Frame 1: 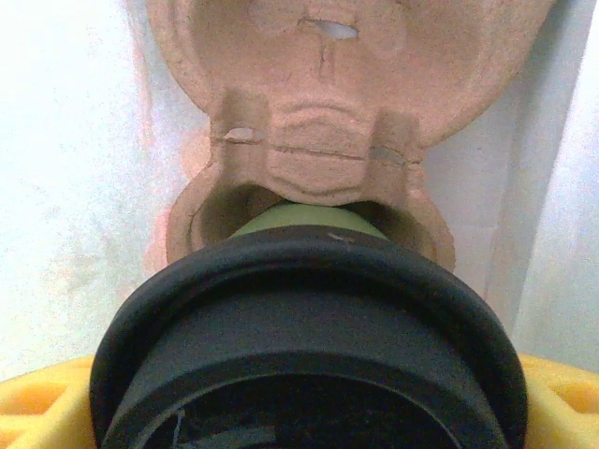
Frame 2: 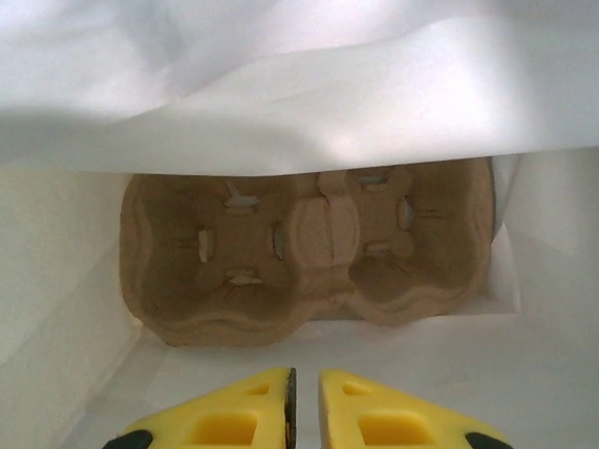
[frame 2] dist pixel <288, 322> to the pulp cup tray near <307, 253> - 1.5 inches.
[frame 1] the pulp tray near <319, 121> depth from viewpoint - 4.4 inches.
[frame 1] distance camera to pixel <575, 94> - 5.1 inches.
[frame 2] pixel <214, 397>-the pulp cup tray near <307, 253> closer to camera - Pixel <214, 397>.
